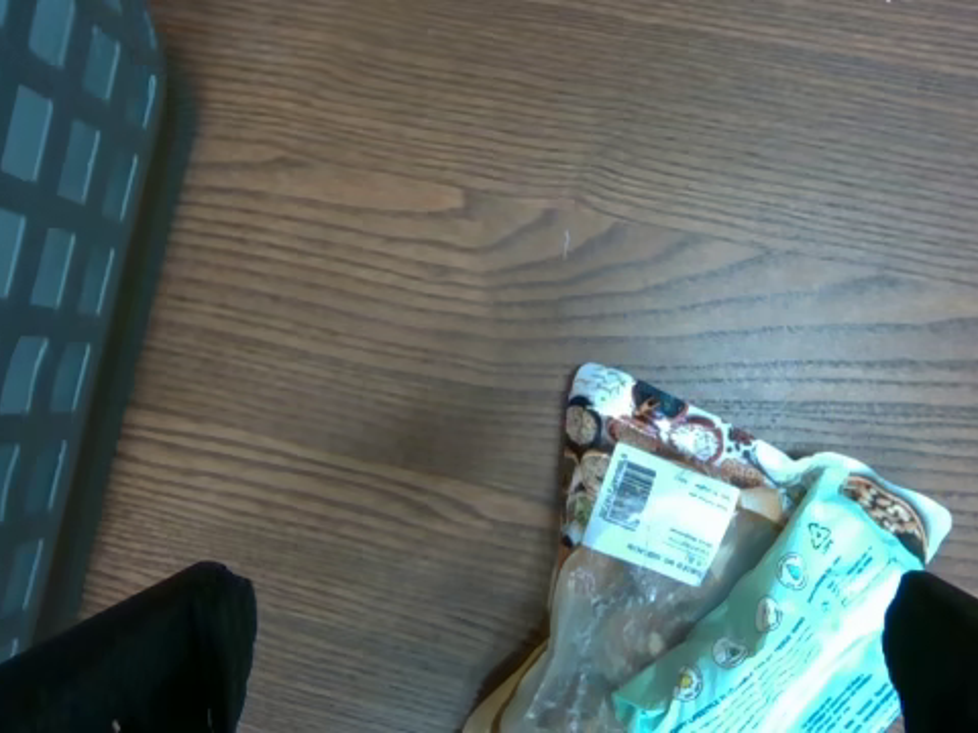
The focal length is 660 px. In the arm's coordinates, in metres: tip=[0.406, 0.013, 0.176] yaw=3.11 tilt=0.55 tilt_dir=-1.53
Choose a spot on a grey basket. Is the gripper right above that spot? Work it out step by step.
Grey basket: pixel (35, 72)
Spot straight below the gripper: (575, 497)
Offset right in the image ≈ -0.156 m
Offset up in the image ≈ 0.125 m
Image right, in the arm's axes = (cos(yaw), sin(yaw)) = (cos(3.11), sin(3.11)) = (-1.000, 0.032)
Image up, in the arm's axes = (-sin(yaw), cos(yaw)) = (-0.032, -1.000)
Move = offset right · image right + offset up · image up = -0.156 · (-1.000, 0.032) + 0.125 · (-0.032, -1.000) = (0.152, -0.130) m
Target = tip + move = (0.406, 0.013) + (0.152, -0.130) = (0.558, -0.117) m
Distance to move = √(0.152² + (-0.130)²) = 0.200 m
Lined up (within 0.02 m)? 0.200 ≥ 0.02, so no
